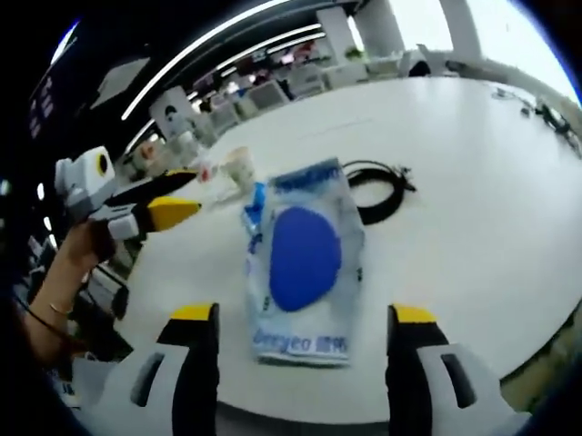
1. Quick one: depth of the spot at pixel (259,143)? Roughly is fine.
About 60 centimetres
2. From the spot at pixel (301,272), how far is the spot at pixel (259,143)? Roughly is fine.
About 54 centimetres
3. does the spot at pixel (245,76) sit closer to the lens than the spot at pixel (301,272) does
No
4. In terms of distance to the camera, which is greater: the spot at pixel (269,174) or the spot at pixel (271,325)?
The spot at pixel (269,174)
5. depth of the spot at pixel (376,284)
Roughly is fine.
About 18 centimetres
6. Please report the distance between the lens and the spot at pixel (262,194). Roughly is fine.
About 32 centimetres
